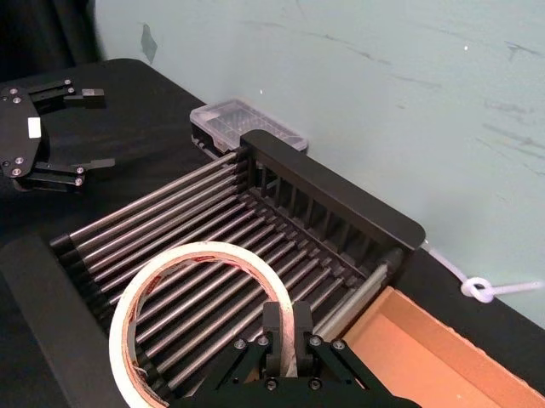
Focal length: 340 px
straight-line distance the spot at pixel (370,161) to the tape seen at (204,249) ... 10.4 inches.
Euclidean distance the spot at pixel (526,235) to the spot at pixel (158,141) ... 19.0 inches.
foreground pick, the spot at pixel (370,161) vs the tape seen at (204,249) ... The tape seen at (204,249).
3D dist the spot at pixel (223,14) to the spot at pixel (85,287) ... 16.1 inches.
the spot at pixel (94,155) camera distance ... 19.2 inches.
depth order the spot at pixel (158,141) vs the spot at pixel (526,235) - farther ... The spot at pixel (158,141).
